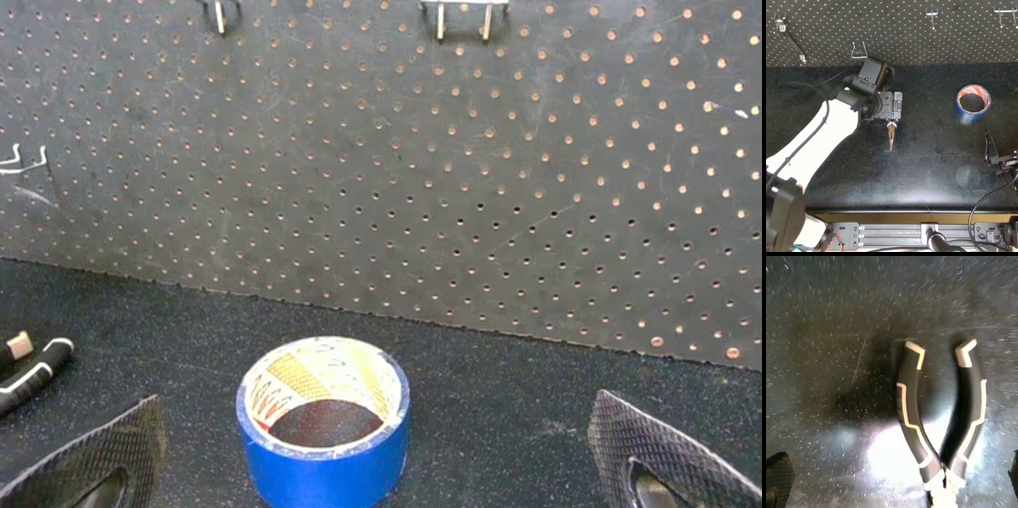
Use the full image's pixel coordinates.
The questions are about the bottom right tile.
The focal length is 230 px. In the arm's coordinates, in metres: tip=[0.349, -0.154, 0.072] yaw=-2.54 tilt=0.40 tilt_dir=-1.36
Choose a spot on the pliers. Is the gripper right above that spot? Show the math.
Pliers: pixel (909, 410)
Going straight down, the gripper lands at: (888, 425)
Gap right in the image ≈ 0.012 m
Gap up in the image ≈ 0.014 m
Image right, in the arm's axes = (cos(yaw), sin(yaw)) = (cos(-2.54), sin(-2.54)) = (-0.824, -0.566)
Image up, in the arm's axes = (-sin(yaw), cos(yaw)) = (0.566, -0.824)
Move = gap right * image right + gap up * image up = 0.012 * (-0.824, -0.566) + 0.014 * (0.566, -0.824) = (-0.002, -0.018) m
New position = tip + move = (0.349, -0.154) + (-0.002, -0.018) = (0.347, -0.172) m
Length of the move = sqrt((-0.002)^2 + (-0.018)^2) = 0.018 m
Lined up (within 0.02 m)? 0.018 < 0.02, so yes
